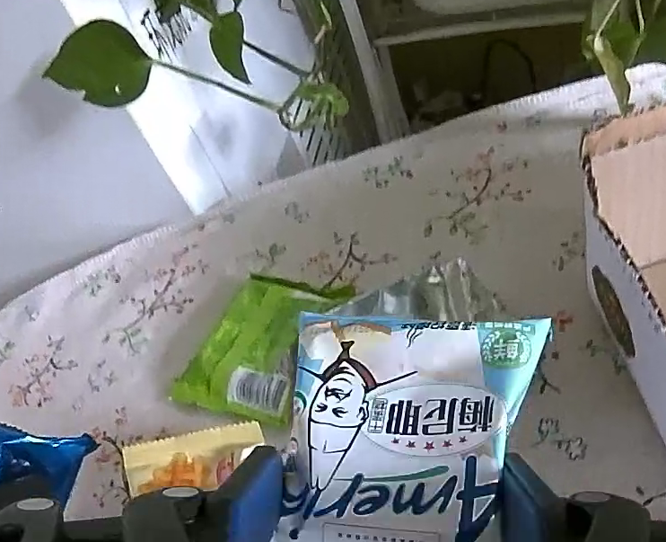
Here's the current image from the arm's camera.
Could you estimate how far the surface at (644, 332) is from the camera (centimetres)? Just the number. 20.8
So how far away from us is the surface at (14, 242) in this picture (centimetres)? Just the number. 47.3
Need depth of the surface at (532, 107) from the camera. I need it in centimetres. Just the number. 39.6
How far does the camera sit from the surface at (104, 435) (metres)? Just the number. 0.329
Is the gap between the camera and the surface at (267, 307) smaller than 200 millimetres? Nope.
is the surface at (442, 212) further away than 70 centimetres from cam Nope.
